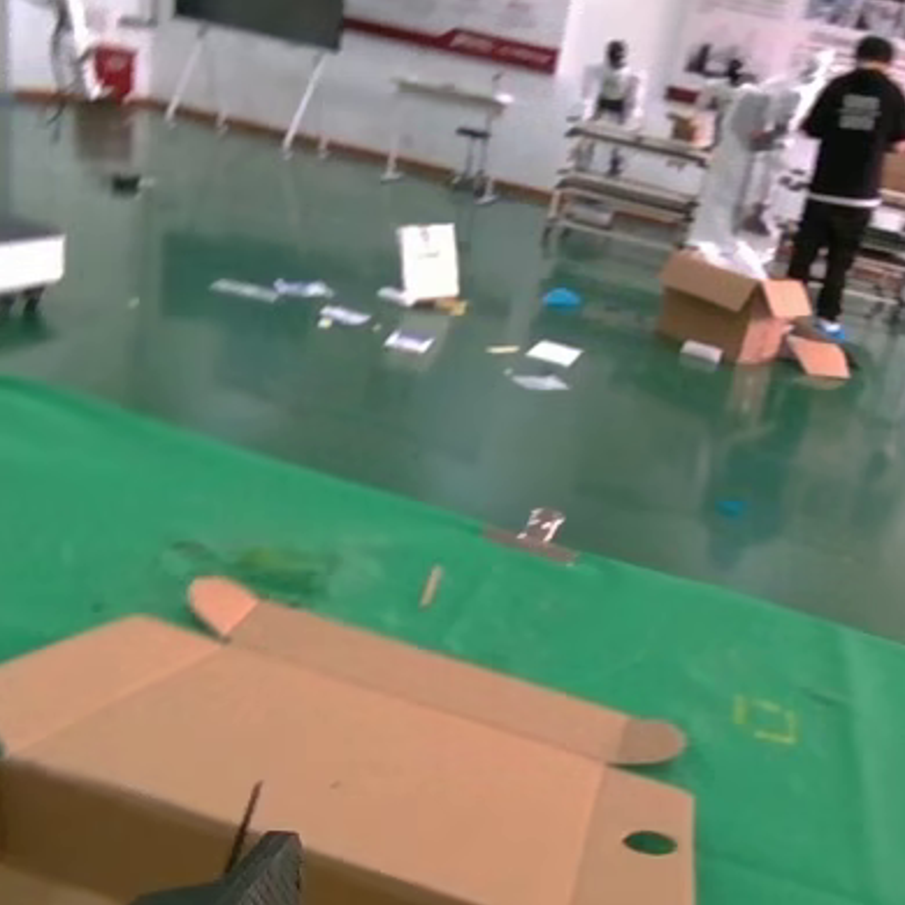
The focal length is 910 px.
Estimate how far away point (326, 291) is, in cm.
435.4
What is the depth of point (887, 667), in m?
0.661
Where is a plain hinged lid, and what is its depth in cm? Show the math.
Location: (451, 778)
Edges: (48, 647), (693, 857)
Span in pixels = √((693 - 48)² + (857 - 647)²) = 678 px
Real span ≈ 32.2 cm
Distance = focal length × real span / span in pixels = 910 × 32.2 / 678 = 43.2 cm
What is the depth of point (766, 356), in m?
4.491
